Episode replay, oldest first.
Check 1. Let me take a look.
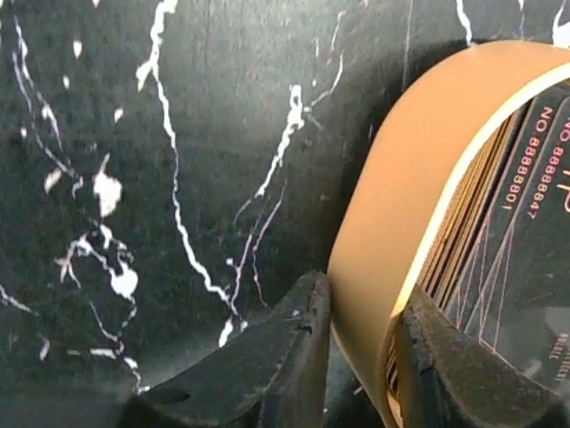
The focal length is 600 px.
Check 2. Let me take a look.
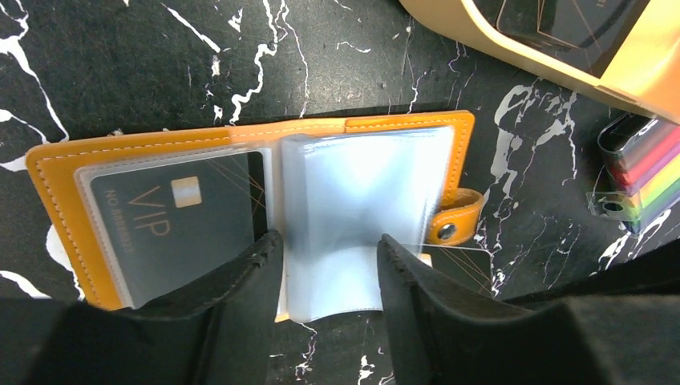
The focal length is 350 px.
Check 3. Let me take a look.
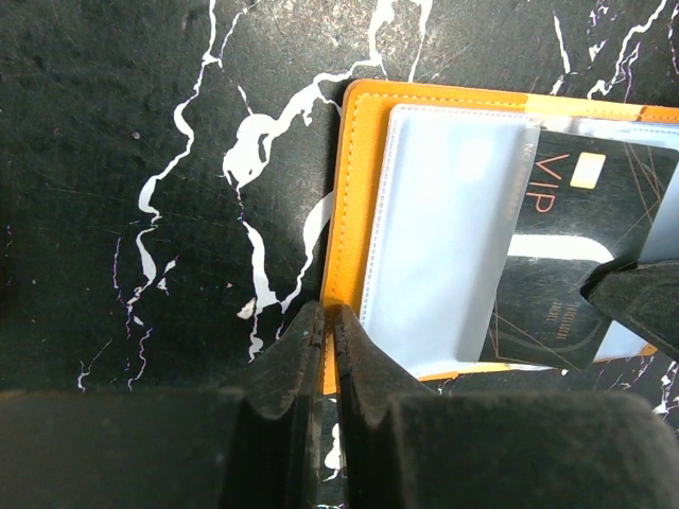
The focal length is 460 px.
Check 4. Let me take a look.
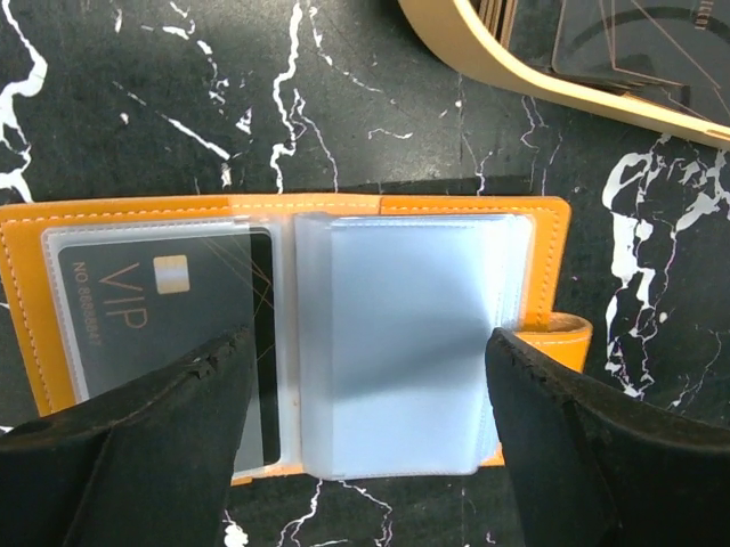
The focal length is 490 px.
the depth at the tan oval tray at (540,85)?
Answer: 4.0 inches.
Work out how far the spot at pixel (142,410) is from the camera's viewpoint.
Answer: 3.3 inches.
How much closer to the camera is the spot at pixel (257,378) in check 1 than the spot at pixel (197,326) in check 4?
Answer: 2.3 inches.
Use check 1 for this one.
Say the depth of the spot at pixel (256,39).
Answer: 5.2 inches.
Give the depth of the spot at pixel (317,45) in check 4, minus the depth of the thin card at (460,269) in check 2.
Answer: -3.0 inches.
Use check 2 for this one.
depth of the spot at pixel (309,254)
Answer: 5.7 inches.
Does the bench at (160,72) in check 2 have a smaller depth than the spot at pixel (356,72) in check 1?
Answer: Yep.
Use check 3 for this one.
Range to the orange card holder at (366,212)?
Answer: 5.3 inches.
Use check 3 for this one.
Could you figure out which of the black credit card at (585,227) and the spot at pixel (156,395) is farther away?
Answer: The black credit card at (585,227).
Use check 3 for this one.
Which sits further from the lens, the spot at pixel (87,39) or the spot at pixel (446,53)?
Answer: The spot at pixel (446,53).
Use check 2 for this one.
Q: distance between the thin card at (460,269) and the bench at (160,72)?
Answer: 7.2 inches.
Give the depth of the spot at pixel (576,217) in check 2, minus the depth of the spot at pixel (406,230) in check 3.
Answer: 3.6 inches.
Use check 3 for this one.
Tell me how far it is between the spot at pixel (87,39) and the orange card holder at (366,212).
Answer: 3.2 inches.
